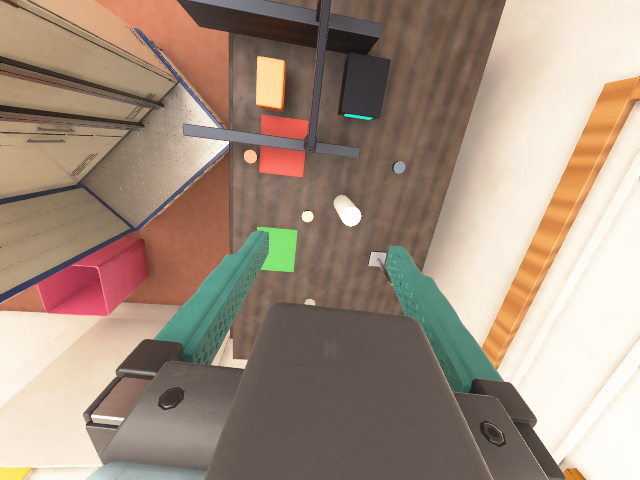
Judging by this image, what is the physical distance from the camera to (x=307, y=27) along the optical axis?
402mm

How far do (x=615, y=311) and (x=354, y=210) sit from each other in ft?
1.556

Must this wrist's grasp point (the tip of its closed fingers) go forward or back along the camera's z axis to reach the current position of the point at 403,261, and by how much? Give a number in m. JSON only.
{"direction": "back", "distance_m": 0.024}

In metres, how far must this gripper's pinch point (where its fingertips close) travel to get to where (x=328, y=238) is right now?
0.467

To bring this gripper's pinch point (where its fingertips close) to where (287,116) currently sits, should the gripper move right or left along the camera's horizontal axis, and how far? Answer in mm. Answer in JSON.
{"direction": "left", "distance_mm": 75}

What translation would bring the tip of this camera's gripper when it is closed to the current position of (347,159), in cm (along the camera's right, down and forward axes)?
(5.8, -19.2, 39.9)

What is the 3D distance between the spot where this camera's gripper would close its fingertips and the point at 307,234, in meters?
0.460

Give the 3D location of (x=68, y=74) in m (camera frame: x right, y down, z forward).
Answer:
(-0.701, -0.461, 0.686)

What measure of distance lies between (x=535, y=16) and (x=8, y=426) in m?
2.203

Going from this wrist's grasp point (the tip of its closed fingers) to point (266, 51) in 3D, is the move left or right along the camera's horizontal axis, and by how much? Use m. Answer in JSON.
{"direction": "left", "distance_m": 0.110}

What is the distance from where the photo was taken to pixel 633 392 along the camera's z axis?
388 mm

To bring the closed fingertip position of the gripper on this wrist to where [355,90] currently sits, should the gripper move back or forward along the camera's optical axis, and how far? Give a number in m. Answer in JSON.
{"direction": "forward", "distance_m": 0.305}

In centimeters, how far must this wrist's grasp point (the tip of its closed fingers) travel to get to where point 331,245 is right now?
47.6

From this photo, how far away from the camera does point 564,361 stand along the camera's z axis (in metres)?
0.486

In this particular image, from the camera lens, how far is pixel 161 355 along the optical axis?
6.8 centimetres

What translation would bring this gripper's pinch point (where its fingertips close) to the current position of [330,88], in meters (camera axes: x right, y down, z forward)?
(0.016, -0.322, 0.344)

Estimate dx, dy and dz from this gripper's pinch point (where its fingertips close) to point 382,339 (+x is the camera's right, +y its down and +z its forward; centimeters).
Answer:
(0.5, 1.1, -12.6)

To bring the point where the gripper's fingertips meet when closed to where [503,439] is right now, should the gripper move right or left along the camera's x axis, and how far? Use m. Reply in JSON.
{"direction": "right", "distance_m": 0.032}

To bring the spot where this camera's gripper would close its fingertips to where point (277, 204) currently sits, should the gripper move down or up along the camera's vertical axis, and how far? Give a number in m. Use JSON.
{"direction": "up", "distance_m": 0.092}

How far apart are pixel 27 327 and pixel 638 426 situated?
264.3 centimetres
